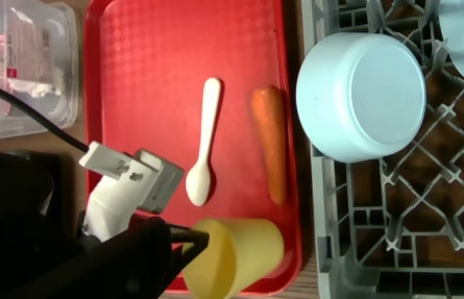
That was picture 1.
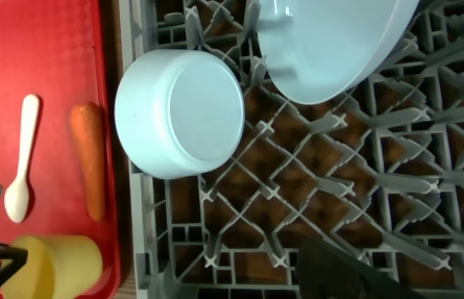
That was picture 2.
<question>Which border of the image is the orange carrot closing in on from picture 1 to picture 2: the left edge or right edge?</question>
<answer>left edge</answer>
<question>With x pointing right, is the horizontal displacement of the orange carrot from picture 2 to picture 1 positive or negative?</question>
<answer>positive</answer>
